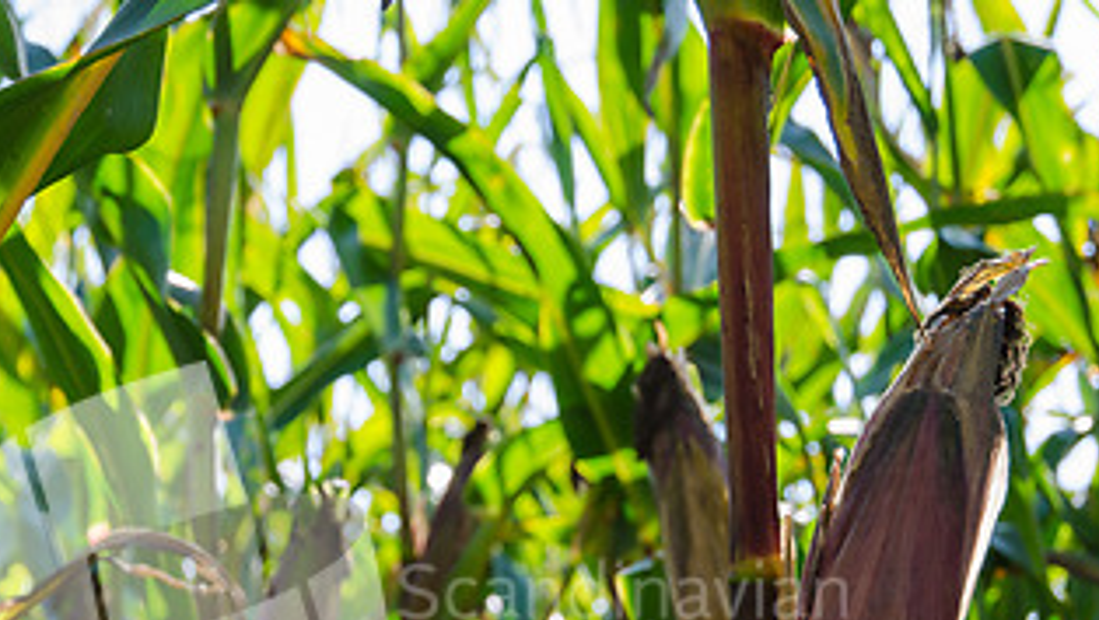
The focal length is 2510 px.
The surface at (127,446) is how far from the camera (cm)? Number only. 122.1
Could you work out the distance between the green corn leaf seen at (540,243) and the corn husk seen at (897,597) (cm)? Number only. 45.1
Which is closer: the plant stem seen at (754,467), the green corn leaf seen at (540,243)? plant stem
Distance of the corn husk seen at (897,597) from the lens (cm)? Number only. 91.2
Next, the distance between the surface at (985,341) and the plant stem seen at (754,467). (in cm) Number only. 9.7
